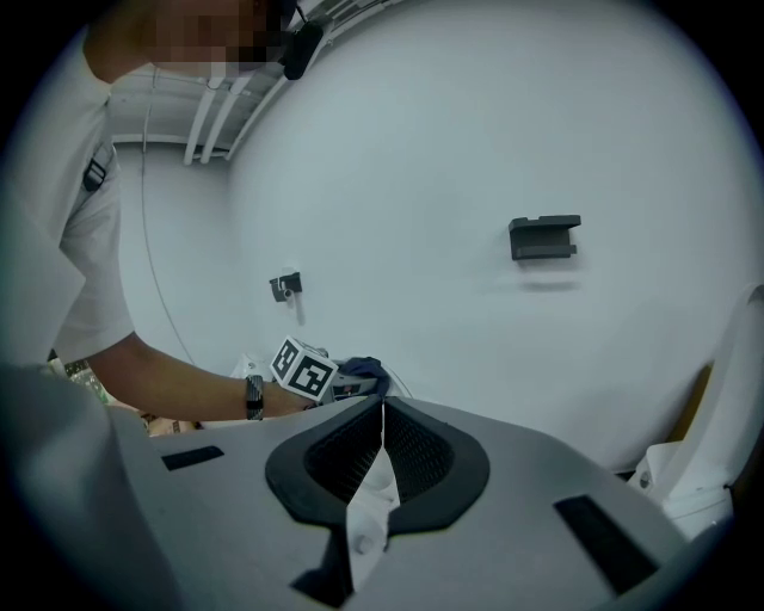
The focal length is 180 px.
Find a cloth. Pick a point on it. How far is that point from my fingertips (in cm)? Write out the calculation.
Where the fingertips would meet: pixel (373, 392), depth ≈ 10.7 cm
Cloth: pixel (362, 365), depth ≈ 34.0 cm
Forward = object depth - fingertip depth = 34.0 - 10.7 = 23.3 cm
Right of the fingertips ≈ -3.6 cm
Down from the fingertips ≈ 6.0 cm
Total distance = sqrt(forward^2 + right^2 + down^2) = sqrt(23.3^2 + (-3.6)^2 + 6.0^2) = 24.3 cm
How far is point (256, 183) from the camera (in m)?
0.986
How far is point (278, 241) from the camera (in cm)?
94.0
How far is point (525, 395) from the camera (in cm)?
46.6
